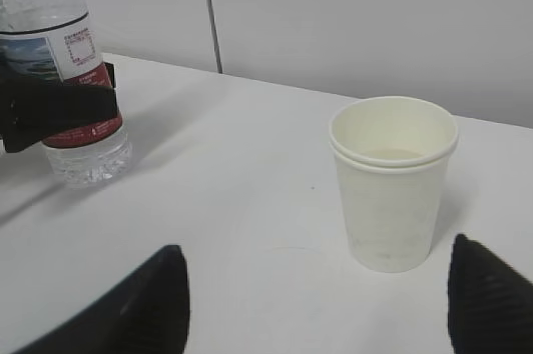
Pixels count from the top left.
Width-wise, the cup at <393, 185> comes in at 0.058 m.
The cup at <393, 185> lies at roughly 0.255 m from the camera.
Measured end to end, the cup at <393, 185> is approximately 0.103 m.
